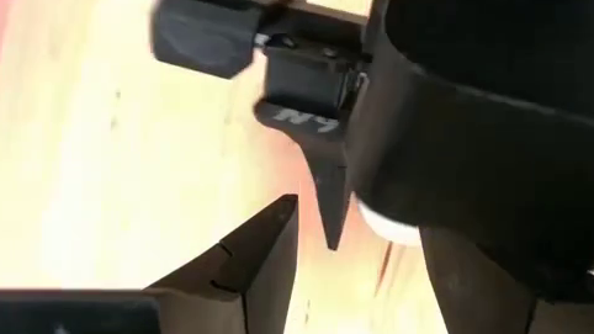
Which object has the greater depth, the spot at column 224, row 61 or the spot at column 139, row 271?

spot at column 139, row 271

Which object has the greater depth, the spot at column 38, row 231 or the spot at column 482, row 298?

spot at column 38, row 231

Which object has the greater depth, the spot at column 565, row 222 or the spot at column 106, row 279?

spot at column 106, row 279

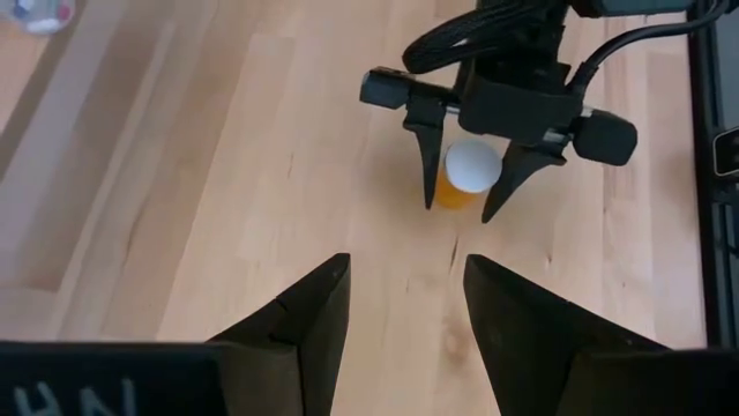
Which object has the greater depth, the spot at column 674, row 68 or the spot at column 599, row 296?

spot at column 674, row 68

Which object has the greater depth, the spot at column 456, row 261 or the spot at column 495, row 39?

spot at column 456, row 261

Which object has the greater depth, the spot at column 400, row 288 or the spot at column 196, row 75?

spot at column 196, row 75

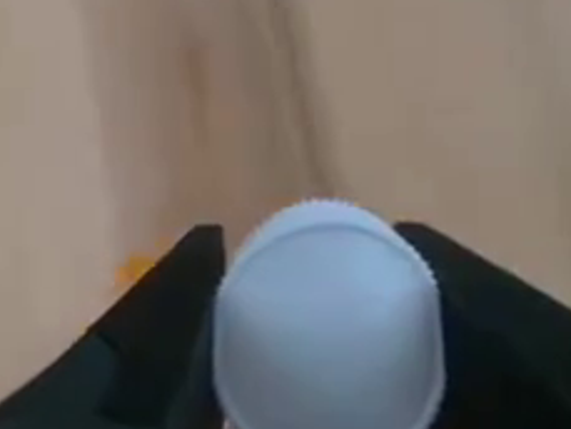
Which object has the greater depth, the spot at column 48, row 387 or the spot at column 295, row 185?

spot at column 295, row 185

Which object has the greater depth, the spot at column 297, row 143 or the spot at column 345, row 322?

spot at column 297, row 143

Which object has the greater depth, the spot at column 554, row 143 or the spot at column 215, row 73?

spot at column 215, row 73

